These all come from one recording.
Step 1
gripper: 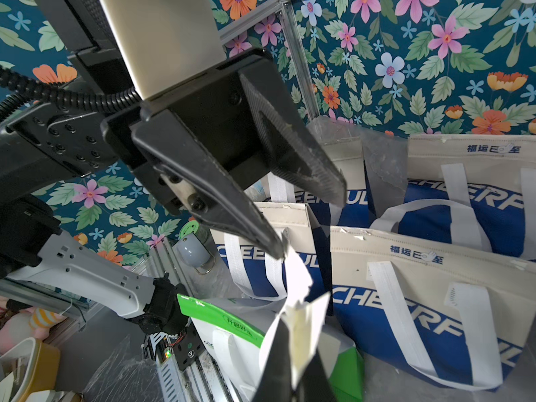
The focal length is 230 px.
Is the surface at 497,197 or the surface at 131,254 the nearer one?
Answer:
the surface at 497,197
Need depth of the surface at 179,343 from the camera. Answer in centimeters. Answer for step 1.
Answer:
54.3 centimetres
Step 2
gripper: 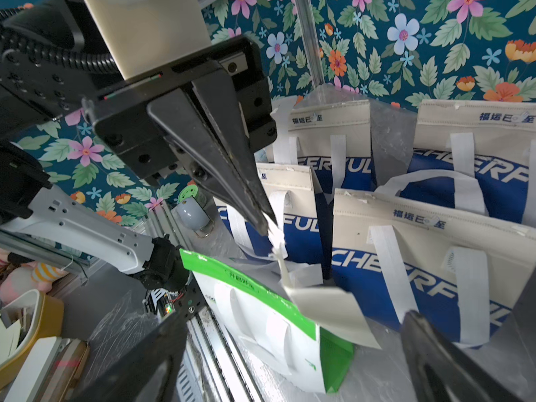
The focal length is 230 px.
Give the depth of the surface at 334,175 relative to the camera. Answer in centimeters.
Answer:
38.5 centimetres
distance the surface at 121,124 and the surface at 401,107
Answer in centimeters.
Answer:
76.2 centimetres
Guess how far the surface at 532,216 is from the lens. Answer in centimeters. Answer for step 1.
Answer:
25.6 centimetres
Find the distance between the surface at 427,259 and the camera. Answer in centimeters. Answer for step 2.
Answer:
24.4 centimetres
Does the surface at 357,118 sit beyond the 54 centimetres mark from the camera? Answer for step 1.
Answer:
yes
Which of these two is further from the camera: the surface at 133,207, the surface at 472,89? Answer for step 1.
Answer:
the surface at 133,207
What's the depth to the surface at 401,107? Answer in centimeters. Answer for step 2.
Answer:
65.6 centimetres
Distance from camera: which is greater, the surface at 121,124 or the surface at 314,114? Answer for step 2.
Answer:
the surface at 314,114
